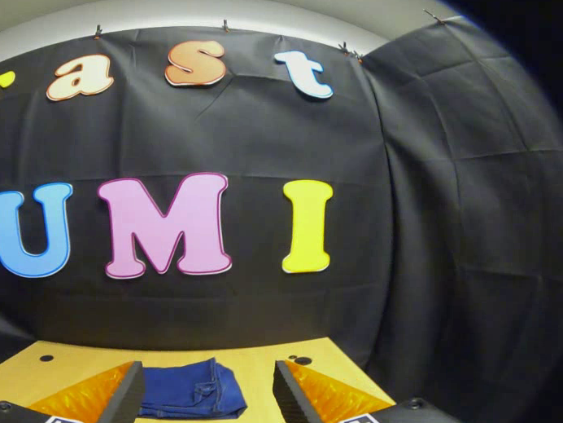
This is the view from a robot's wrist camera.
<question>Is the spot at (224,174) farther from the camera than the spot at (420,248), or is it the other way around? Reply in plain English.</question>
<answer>The farther one is the spot at (420,248).</answer>
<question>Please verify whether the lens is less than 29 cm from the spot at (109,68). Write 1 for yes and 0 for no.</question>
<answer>0</answer>
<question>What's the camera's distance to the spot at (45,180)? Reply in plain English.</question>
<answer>52.8 cm.</answer>
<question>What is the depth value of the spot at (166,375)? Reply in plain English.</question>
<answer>That's 50.2 cm.</answer>
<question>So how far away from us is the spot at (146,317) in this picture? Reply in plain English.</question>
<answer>Roughly 64.1 cm from the viewpoint.</answer>
